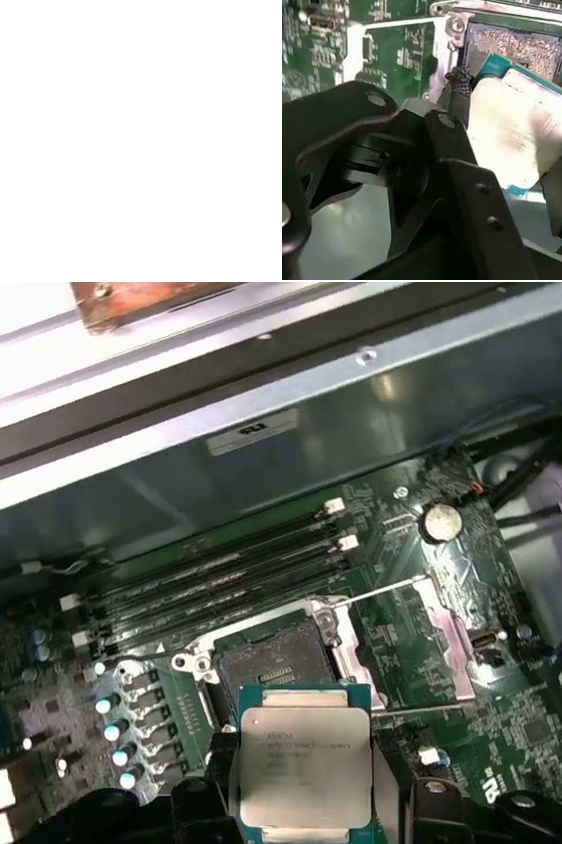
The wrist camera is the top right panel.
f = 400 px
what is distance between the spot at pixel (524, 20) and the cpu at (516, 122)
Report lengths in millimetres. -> 100 millimetres
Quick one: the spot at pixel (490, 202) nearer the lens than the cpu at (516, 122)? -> yes
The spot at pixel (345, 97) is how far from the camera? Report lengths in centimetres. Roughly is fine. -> 10 centimetres
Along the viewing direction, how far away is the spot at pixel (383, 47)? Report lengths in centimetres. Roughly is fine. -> 24 centimetres
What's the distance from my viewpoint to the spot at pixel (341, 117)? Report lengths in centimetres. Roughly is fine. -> 9 centimetres
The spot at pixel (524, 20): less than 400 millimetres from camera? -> yes
